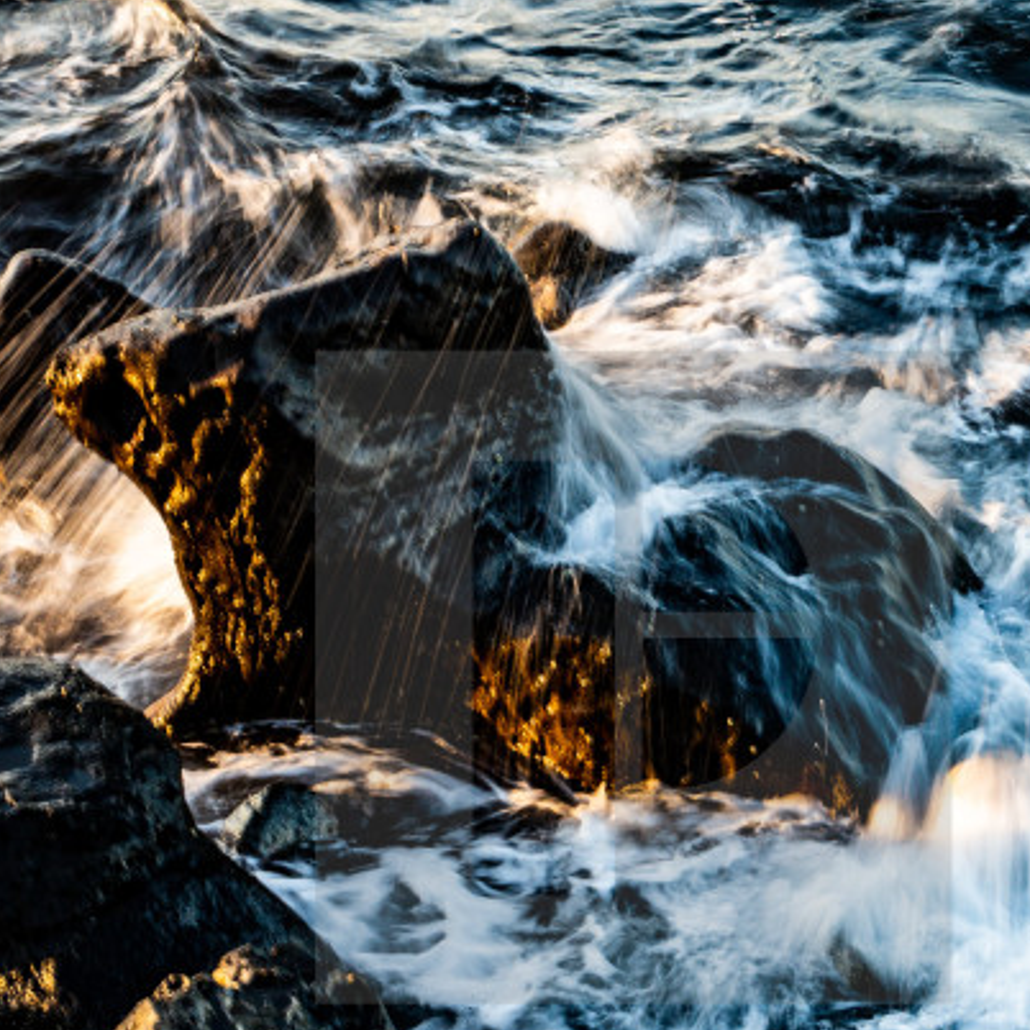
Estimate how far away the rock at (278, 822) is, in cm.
432.8
